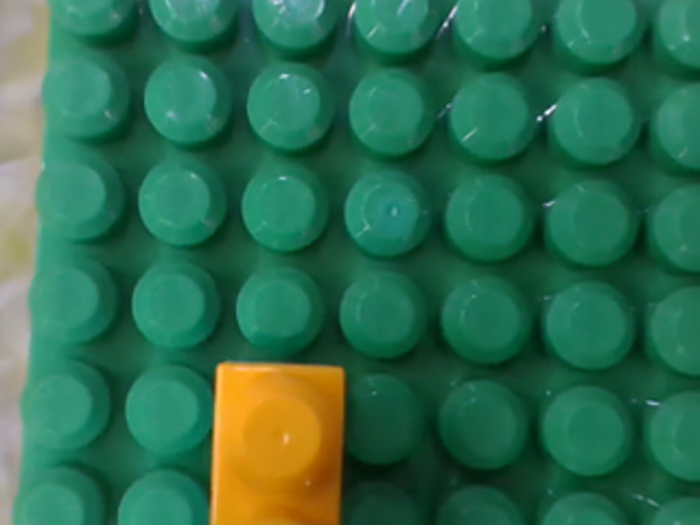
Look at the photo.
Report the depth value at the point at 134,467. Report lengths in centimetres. 29.5 centimetres
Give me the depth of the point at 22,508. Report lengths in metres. 0.284 metres
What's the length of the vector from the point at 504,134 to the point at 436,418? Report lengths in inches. 3.5 inches
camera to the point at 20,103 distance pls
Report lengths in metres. 0.359 metres
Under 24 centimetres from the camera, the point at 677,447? no
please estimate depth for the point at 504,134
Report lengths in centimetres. 30.8 centimetres
